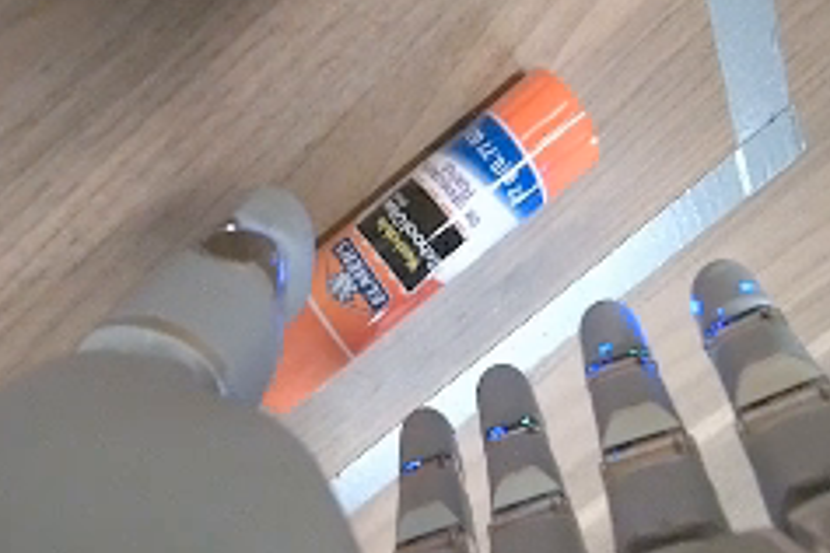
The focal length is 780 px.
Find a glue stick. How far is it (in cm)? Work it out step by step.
Location: (502, 169)
Edges: (379, 202), (446, 282)
Apparent size = sqrt((446 - 379)**2 + (282 - 202)**2) = 104 px
True size ~ 2.5 cm
Depth = focal length * true size / apparent size = 780 * 2.5 / 104 = 18.8 cm
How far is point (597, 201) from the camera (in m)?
0.234
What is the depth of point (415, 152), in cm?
20.6
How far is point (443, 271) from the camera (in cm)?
19.6
